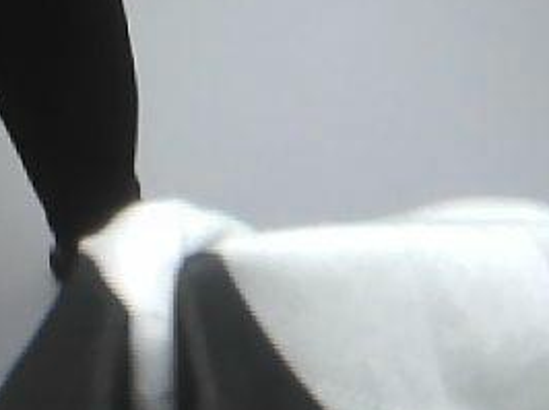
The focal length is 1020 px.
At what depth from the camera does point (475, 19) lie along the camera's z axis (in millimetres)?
1750

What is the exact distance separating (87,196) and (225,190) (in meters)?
0.275

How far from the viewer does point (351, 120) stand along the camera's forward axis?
160.9 cm

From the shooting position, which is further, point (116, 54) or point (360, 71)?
point (360, 71)

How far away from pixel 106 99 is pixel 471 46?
73.9 centimetres

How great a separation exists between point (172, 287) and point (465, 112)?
60.74 inches

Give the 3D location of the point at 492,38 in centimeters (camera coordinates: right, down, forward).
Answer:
(35.6, -27.7, 171.7)

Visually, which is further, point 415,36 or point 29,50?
point 415,36

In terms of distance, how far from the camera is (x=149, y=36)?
1.780 m

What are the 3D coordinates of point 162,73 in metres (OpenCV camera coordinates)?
(-0.188, -0.221, 1.711)

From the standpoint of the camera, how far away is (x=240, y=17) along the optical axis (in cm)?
179.4

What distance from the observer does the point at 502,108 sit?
5.304 feet

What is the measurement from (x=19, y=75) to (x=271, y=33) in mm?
716

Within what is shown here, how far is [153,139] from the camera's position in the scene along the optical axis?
5.276 ft

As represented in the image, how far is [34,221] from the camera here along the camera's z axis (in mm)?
1550

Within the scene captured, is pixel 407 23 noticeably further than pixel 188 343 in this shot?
Yes

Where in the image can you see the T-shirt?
[529,357]

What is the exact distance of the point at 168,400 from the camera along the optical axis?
10.7 cm
